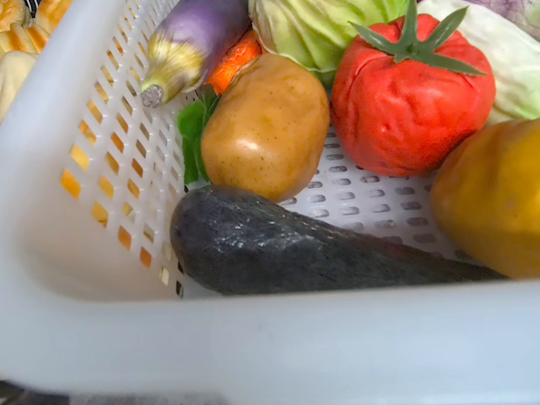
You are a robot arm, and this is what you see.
From the viewpoint of someone looking back toward the camera, is the red tomato at pixel (407, 108) left of the brown potato?

yes

Suppose I mirror this picture across its horizontal axis. Would the red tomato at pixel (407, 108) then appear on the left or right?

right

